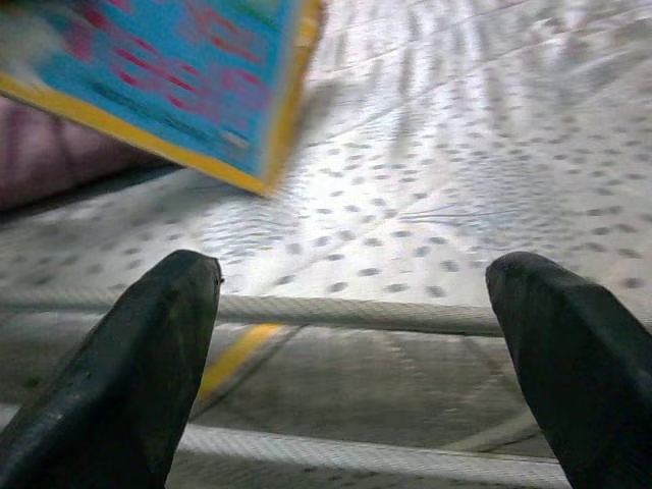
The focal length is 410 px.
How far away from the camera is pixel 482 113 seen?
0.301 meters

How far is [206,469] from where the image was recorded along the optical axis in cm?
21.6

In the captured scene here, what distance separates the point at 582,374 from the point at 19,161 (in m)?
0.290

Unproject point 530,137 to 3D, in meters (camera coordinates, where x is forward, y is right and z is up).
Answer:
(0.272, 0.134, 0.068)

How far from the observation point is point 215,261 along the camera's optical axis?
0.323 ft

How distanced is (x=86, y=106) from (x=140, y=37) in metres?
0.048

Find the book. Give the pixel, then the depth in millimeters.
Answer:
(174,71), 228 millimeters

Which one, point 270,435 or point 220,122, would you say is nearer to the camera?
point 270,435

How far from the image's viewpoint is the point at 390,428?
0.598 feet

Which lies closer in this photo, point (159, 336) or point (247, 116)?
point (159, 336)

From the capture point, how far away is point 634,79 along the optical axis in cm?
31.8

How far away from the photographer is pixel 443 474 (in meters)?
0.185

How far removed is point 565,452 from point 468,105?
28.3 cm

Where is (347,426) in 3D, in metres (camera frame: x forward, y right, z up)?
(0.186, 0.010, -0.083)

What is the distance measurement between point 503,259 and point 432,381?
0.298 feet

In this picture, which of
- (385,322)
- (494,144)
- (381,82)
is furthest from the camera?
(381,82)

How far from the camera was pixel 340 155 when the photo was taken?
0.905 ft

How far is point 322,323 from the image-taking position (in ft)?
0.584
